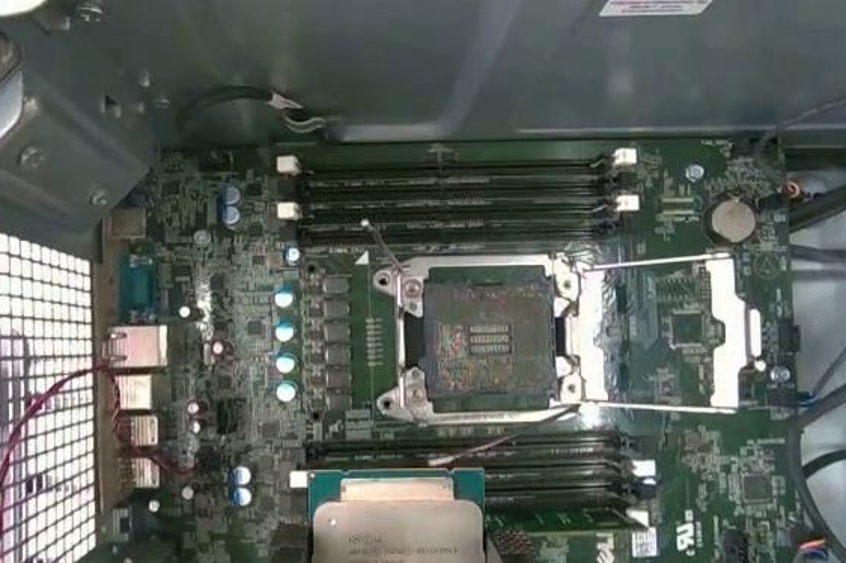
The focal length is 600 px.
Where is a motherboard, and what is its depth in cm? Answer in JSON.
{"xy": [550, 316], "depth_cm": 26.9}
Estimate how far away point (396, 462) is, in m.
0.27
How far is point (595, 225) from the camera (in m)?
0.27
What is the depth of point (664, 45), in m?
0.19
